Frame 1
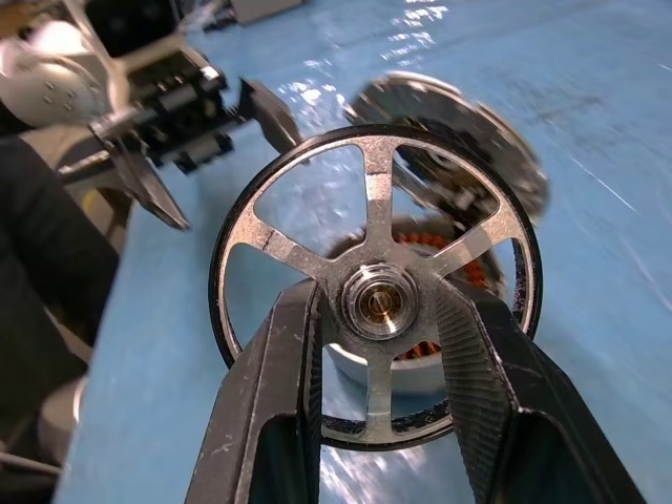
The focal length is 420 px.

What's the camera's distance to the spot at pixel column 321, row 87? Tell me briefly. Roughly 460 mm.
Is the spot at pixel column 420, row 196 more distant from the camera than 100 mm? Yes
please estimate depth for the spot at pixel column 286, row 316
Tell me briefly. Roughly 77 mm from the viewpoint.
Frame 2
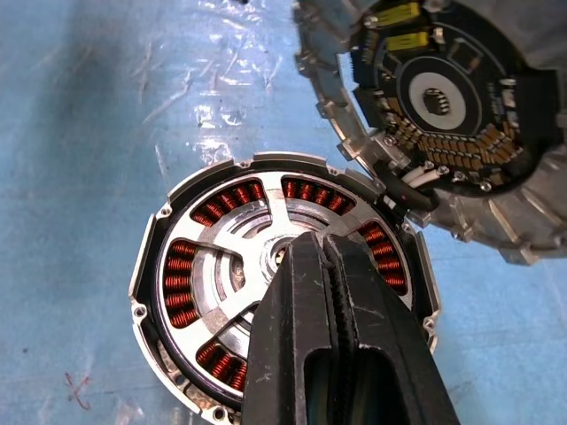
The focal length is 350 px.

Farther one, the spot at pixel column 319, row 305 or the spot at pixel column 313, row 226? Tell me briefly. Farther: the spot at pixel column 313, row 226
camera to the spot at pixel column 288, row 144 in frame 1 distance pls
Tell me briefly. Around 205 mm.
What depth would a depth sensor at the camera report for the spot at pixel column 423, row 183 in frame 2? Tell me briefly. 106 mm or so.
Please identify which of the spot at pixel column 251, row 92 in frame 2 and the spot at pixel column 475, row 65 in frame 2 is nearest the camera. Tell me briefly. The spot at pixel column 475, row 65 in frame 2 sits closer.
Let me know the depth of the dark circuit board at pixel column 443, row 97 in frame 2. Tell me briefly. About 82 mm from the camera.
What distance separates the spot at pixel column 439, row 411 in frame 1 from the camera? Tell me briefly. Roughly 105 mm.
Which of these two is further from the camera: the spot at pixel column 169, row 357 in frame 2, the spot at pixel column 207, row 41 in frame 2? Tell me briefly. Probably the spot at pixel column 207, row 41 in frame 2.
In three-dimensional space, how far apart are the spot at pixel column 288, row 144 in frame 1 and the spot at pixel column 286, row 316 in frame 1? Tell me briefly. ~145 mm
